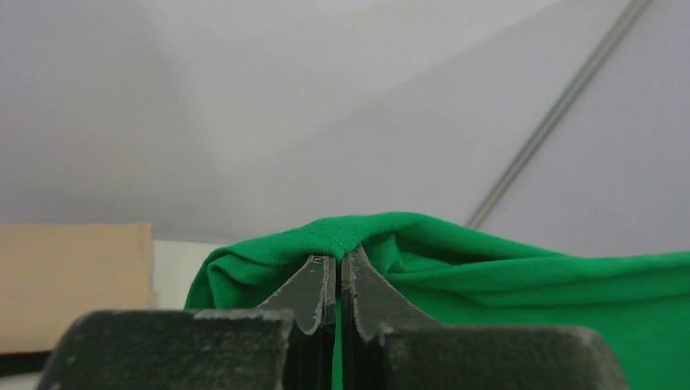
Query: Depth-wise, the green t-shirt near column 534, row 289 or the spot near column 52, row 281: which comes first?
Result: green t-shirt
Query: In three-dimensional space, how far apart are the surface at column 532, row 348 and the surface at column 372, row 108? I need it in cm. Number only.
Result: 78.0
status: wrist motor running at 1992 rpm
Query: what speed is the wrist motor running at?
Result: the wrist motor is running at 1992 rpm.
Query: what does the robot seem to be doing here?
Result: picking up or folding a green cloth
Query: Is the camera closer to the surface at column 433, row 279 than to the surface at column 529, row 219? True or false?
Result: True.
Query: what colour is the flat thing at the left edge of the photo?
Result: it's tan.
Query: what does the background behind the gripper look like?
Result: it's a plain, pale grey surface with a thin diagonal strip running across it.
Query: Please determine how far apart the green t-shirt near column 534, row 289 and the spot near column 52, row 281 are. I need it in cm. Number only.
Result: 64.5
